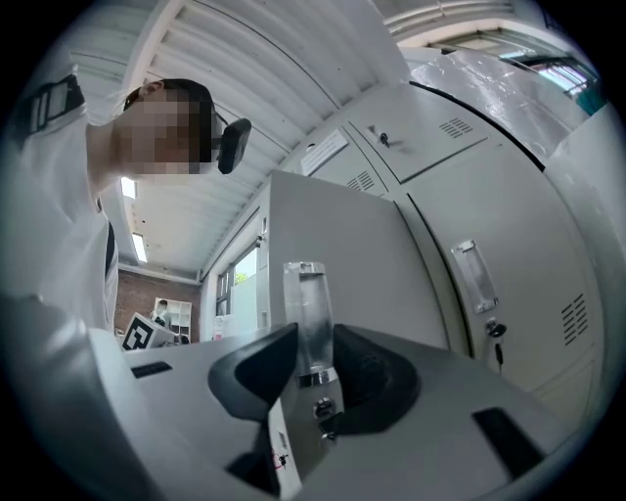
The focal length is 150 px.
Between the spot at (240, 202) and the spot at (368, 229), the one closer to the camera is the spot at (368, 229).
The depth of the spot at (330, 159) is 48 centimeters.
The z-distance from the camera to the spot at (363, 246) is 17 centimeters.
